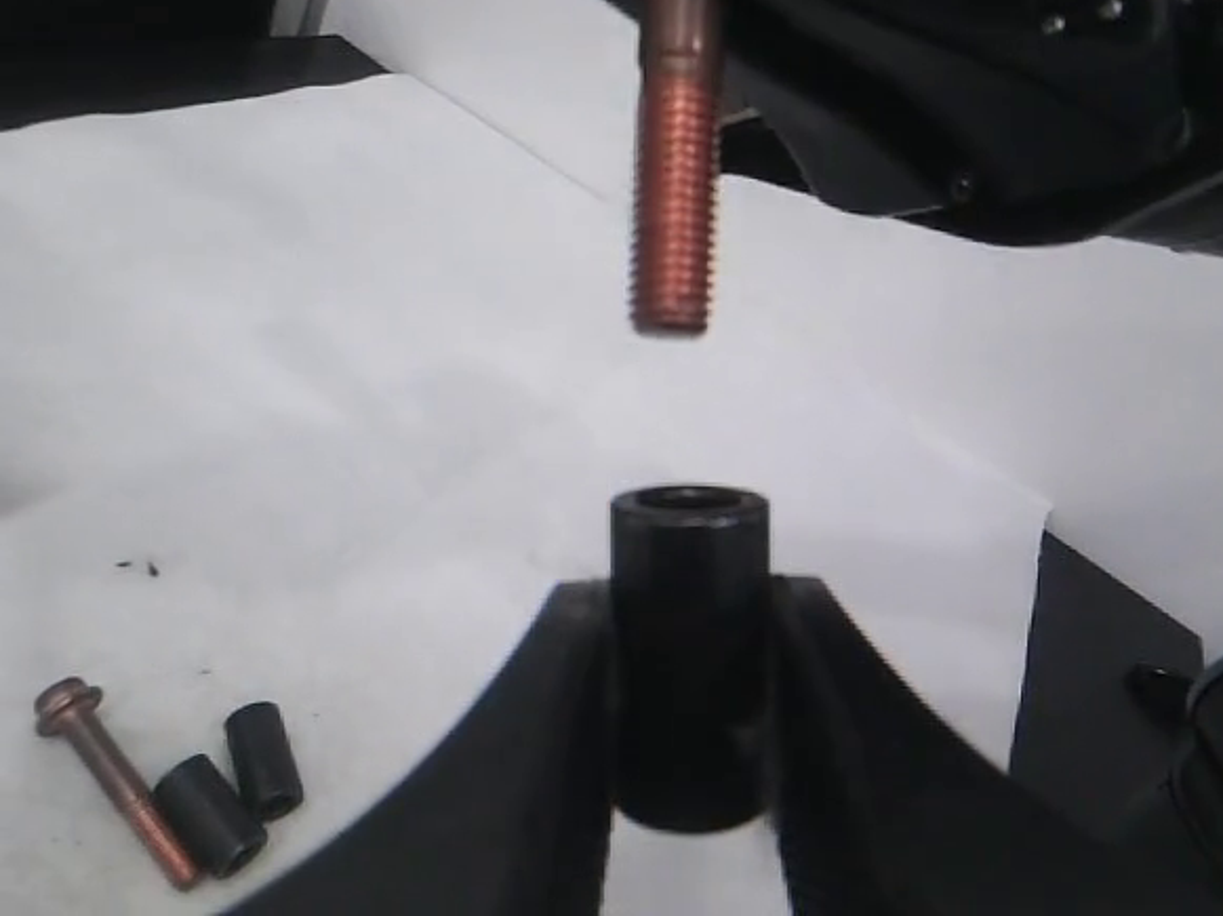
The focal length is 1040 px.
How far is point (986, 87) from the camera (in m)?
0.150
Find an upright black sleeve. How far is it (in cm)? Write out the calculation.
Location: (693, 691)
Edges: (690, 485), (690, 832)
Size in the image = 832 - 485 = 347 px
Physical size ≈ 3.7 cm
Distance = focal length × physical size / size in the image = 1040 × 3.7 / 347 = 11.1 cm
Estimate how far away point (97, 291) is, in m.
0.478
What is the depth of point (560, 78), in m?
0.757
